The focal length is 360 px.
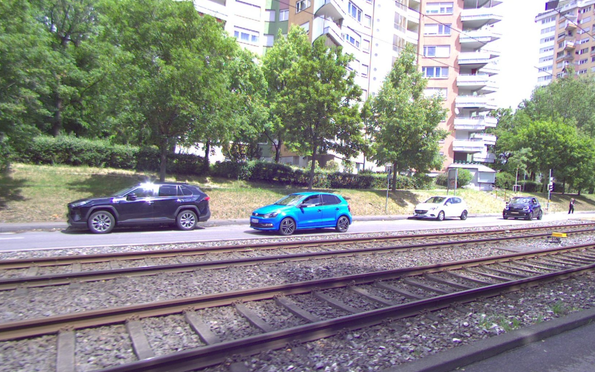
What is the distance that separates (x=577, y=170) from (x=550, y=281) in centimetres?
4645

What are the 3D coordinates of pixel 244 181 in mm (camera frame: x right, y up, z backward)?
(-3741, 292, -25427)

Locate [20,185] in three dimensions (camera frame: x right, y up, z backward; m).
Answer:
(-11.72, 0.03, -15.27)

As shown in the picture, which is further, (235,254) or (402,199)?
(402,199)

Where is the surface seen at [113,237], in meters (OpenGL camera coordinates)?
(-4.96, -1.34, -9.67)

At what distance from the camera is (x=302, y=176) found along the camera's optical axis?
28.2 meters

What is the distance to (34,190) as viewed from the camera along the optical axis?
49.5ft

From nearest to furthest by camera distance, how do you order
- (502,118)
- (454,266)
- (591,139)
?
(454,266), (591,139), (502,118)

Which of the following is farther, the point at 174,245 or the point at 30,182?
the point at 30,182

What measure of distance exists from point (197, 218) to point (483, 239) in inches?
399

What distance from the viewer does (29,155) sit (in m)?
20.6

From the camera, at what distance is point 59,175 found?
64.2ft

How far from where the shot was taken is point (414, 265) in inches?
276

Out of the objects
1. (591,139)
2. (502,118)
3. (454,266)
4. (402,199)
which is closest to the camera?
(454,266)

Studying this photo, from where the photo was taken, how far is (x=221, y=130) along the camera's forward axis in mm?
16423

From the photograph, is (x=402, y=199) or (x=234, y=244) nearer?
(x=234, y=244)

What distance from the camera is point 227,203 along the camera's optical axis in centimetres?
1858

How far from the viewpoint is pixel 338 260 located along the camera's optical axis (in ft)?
25.2

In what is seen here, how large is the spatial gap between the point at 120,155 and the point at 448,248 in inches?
798

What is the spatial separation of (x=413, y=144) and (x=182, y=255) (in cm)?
2238

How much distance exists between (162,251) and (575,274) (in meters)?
8.57

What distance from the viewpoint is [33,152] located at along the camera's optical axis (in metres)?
20.7

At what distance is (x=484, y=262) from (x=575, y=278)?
1.64m
